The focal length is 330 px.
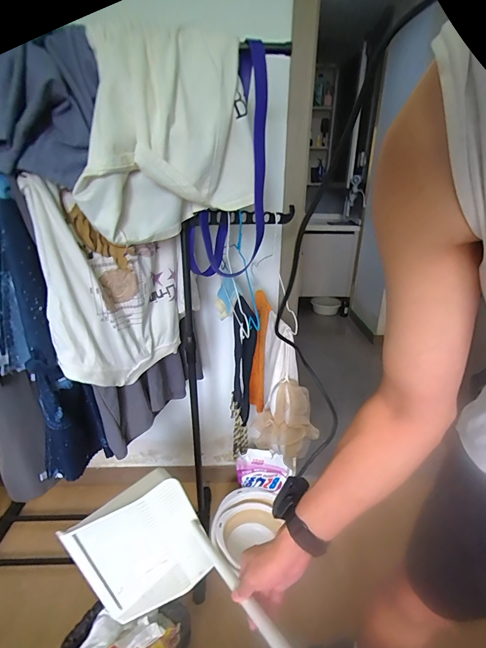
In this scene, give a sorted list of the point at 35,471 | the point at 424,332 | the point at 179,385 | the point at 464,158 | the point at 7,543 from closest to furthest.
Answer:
the point at 464,158 < the point at 424,332 < the point at 35,471 < the point at 179,385 < the point at 7,543

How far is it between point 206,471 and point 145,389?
638 mm

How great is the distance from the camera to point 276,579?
0.442 meters

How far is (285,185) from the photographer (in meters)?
0.945

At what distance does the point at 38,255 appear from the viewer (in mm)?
645

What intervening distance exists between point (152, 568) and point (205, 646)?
1.232 ft

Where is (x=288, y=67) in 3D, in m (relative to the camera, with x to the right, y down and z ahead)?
(0.110, -0.625, 0.806)

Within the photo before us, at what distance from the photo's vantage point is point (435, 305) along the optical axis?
30.8 cm

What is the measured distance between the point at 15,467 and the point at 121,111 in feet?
2.617

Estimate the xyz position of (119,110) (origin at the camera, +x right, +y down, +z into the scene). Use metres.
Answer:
(-0.206, -0.356, 0.550)

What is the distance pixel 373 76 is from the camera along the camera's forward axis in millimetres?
2114

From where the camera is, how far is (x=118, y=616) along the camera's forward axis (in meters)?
0.678

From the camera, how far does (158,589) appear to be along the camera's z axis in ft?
2.224

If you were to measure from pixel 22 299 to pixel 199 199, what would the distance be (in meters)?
0.380

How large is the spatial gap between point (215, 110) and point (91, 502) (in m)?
1.422

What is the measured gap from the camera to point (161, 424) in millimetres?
1293

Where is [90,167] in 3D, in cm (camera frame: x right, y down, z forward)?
(-25.1, -25.8, 54.4)

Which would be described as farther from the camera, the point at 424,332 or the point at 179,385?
the point at 179,385

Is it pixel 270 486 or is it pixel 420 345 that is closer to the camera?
pixel 420 345

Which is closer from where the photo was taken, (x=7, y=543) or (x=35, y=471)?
(x=35, y=471)

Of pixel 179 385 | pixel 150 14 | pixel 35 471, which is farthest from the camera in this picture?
pixel 179 385

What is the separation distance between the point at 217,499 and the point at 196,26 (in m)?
1.413

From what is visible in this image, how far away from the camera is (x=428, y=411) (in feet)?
1.226
